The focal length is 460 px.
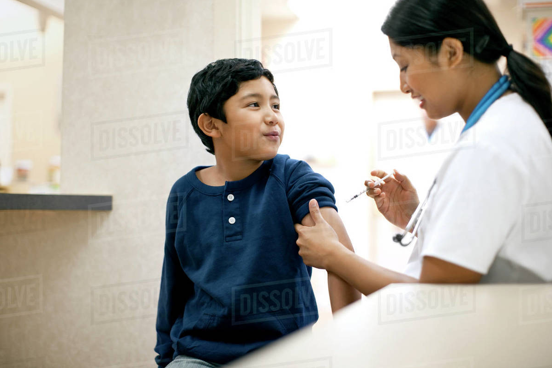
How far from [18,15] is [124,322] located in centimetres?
210

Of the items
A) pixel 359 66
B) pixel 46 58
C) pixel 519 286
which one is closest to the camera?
pixel 519 286

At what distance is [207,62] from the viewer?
1762mm

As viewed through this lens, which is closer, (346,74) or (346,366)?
(346,366)

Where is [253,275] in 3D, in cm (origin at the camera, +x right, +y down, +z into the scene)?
(-5, 22, 113)

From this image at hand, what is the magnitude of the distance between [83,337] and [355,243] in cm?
277

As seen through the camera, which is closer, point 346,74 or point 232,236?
point 232,236

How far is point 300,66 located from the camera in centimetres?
401

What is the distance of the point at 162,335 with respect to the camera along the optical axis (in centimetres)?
129

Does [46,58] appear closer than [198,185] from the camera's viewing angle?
No

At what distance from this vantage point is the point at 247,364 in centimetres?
79

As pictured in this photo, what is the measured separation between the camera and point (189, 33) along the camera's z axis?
178 cm

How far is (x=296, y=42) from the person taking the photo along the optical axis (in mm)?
3886

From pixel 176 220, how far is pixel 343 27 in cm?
344

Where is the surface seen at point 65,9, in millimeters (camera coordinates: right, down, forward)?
(-873, -721, 1925)

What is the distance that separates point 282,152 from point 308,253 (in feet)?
9.77

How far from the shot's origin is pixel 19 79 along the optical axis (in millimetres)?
3197

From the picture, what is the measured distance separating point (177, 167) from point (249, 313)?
84 cm

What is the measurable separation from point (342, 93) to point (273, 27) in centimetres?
93

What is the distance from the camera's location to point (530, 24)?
2.78 meters

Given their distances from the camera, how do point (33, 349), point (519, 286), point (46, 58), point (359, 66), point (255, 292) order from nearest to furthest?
point (519, 286)
point (255, 292)
point (33, 349)
point (46, 58)
point (359, 66)

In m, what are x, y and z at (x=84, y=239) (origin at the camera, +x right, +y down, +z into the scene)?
(-0.78, 0.23, 1.88)

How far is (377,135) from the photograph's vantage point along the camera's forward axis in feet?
13.9
